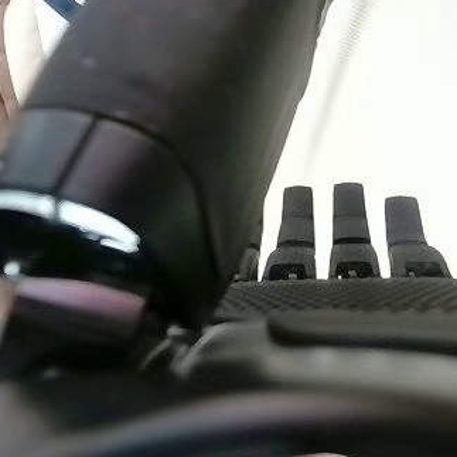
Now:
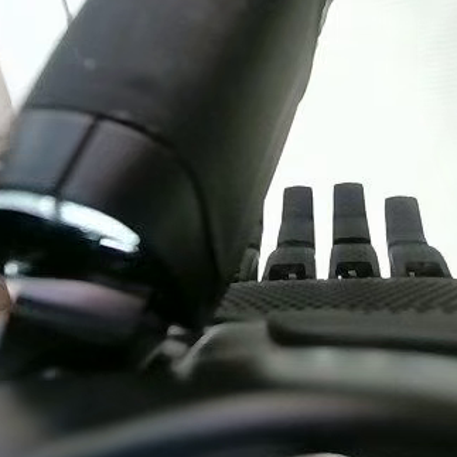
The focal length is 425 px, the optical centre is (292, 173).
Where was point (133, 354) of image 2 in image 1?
on the gripper
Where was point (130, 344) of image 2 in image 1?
on the gripper
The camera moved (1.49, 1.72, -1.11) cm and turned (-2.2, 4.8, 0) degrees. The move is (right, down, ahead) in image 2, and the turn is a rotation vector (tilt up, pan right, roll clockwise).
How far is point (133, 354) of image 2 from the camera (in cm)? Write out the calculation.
In image 1: it moves with the camera, so can't triangulate
Depth by eye ≈ 5.4 cm
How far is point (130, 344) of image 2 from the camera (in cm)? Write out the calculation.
In image 1: it moves with the camera, so can't triangulate
Depth by eye ≈ 5.4 cm
